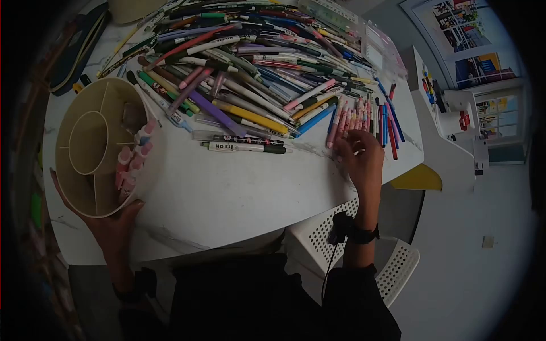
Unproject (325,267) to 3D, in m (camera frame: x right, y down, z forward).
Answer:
(0.221, 0.444, 0.692)

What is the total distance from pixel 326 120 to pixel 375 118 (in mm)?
173

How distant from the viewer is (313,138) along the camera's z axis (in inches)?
12.27

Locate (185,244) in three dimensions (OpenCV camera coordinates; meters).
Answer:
(-0.138, 0.112, 0.221)

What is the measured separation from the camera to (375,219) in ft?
0.921

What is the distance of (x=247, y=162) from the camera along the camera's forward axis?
263mm

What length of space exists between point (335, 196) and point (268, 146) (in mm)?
168

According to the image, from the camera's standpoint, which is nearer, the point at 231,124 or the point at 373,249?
the point at 231,124

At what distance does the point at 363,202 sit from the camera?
0.277 meters

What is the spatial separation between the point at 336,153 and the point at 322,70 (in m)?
0.176

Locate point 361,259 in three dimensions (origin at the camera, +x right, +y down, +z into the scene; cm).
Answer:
(17.4, 18.4, 29.5)

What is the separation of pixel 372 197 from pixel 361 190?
0.025m

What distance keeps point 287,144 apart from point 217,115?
0.125 meters

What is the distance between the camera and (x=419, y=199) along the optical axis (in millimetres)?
1861

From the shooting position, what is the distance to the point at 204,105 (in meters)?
0.221

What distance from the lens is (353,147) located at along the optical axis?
334mm

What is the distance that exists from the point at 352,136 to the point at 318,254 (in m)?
0.544

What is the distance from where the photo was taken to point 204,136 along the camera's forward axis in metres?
0.234

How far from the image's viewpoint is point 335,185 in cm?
33.0
